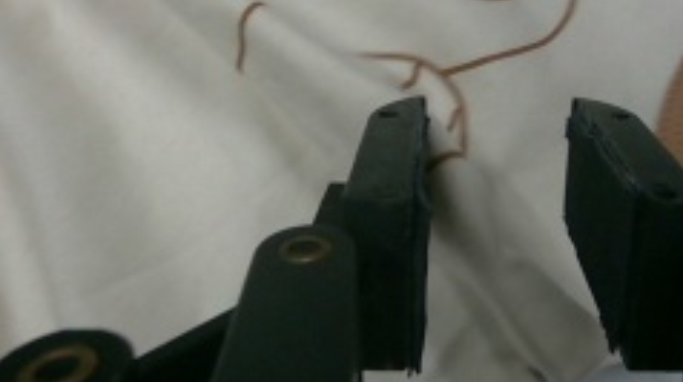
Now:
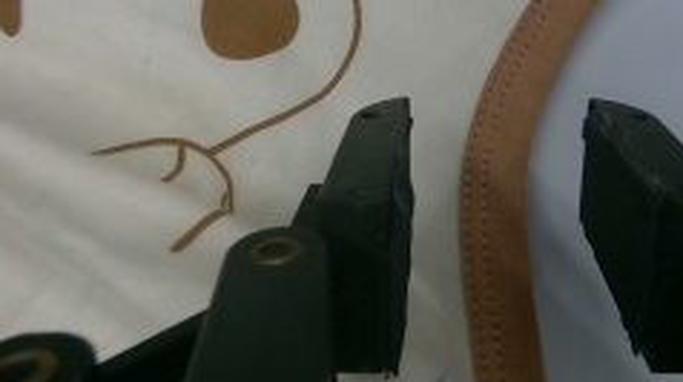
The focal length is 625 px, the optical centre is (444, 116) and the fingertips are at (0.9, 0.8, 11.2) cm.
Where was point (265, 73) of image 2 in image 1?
[498, 14]
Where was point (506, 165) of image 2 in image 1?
out of view
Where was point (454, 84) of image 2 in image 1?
[656, 54]
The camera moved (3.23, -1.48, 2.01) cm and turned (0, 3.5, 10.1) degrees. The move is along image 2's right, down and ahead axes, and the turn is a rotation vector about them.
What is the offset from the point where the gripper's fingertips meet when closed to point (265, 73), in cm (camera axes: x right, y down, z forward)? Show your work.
Match in image 1: (498, 14)
Lens distortion: small
Corrected for the turn = (498, 14) rotated by (0, -3.5, -10.1) degrees = (441, 10)
Disparity in x = 441 - 265 = 176 px
Pixels from centre = 441 - 444 = -3 px
Depth = (focal length * move right - pixels from centre * move ahead) / disparity = (625 * 3.23 - (-3) * 2.01) / 176 = (2018.75 - (-6.03)) / 176 = 2024.78 / 176 = 11.5 cm
Right of the camera = (x - centre x) * depth / focal length = (265 - 444) * 11.5 / 625 = -3.3 cm
Down from the camera = (y - centre y) * depth / focal length = (73 - 116) * 11.5 / 625 = -0.8 cm
Offset = (right, down, depth) - fingertips = (-3.3, -0.8, 11.5) - (0.9, 0.8, 11.2) = (-4.2, -1.6, 0.3) cm
Between the fingers? maybe
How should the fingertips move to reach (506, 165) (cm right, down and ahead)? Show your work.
Match in image 1: out of view, so can't triangulate
Depth: about 10.1 cm
Right of the camera = (x - centre x) * depth / focal length = (506 - 444) * 10.1 / 625 = 1.0 cm
Down from the camera = (y - centre y) * depth / focal length = (165 - 116) * 10.1 / 625 = 0.8 cm
Offset = (right, down, depth) - fingertips = (1.0, 0.8, 10.1) - (0.9, 0.8, 11.2) = (0.1, 0.0, -1.1) cm
Between the fingers? yes
